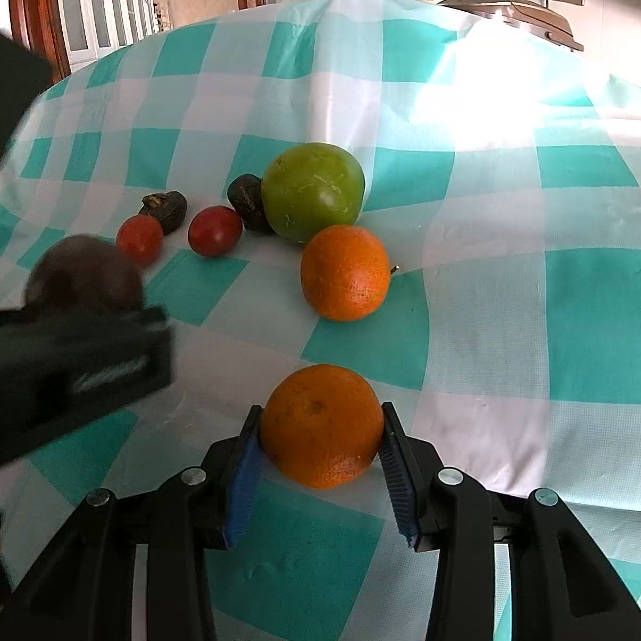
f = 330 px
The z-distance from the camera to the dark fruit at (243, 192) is 18.7 cm.
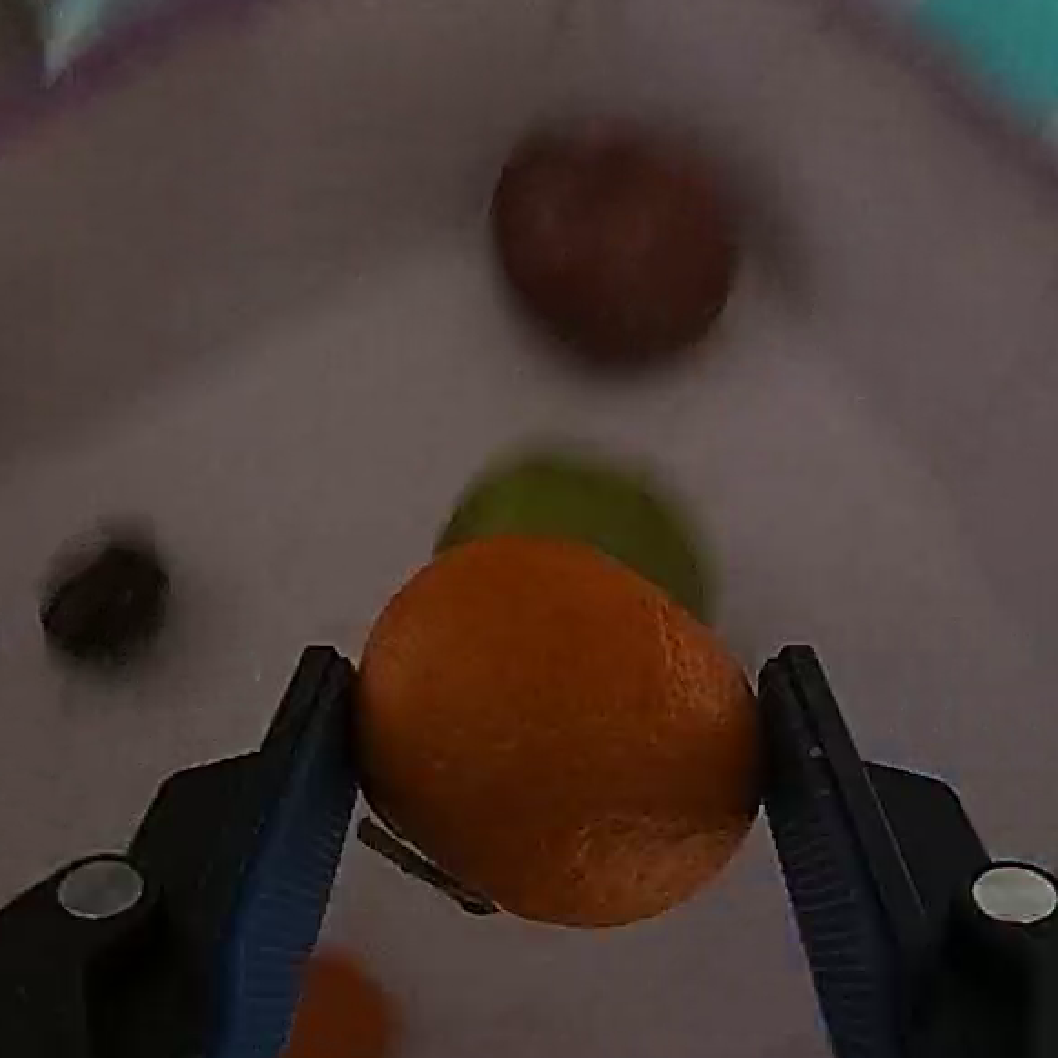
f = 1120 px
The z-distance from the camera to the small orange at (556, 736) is 10.2 cm.
